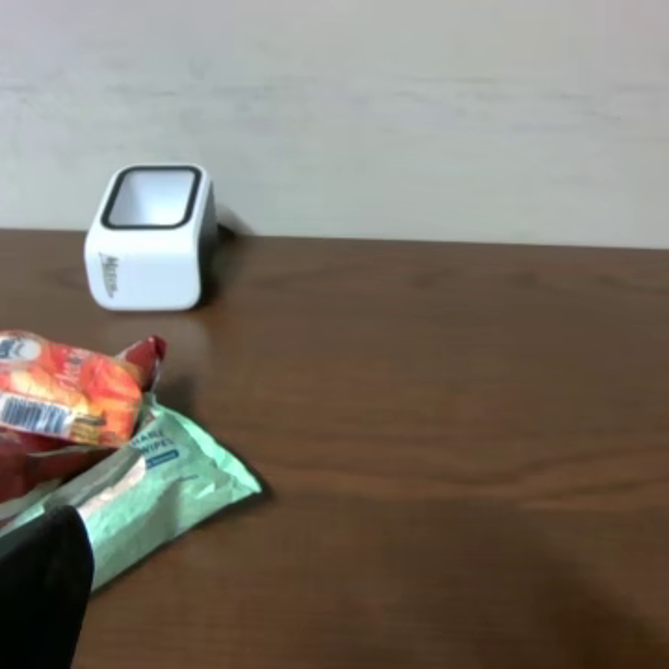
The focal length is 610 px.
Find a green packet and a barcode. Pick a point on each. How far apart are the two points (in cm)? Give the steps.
Green packet: pixel (170, 480), depth ≈ 27.5 cm
Barcode: pixel (34, 417), depth ≈ 25.8 cm
Difference in the image plane ≈ 6.1 cm
Depth difference = 27.5 - 25.8 = 1.7 cm
Straight-line distance = √(difference in the image plane² + depth difference²) = √(6.1² + 1.7²) = 6.3 cm
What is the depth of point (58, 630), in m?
0.085
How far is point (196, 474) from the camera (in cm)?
28.4
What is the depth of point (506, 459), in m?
0.339
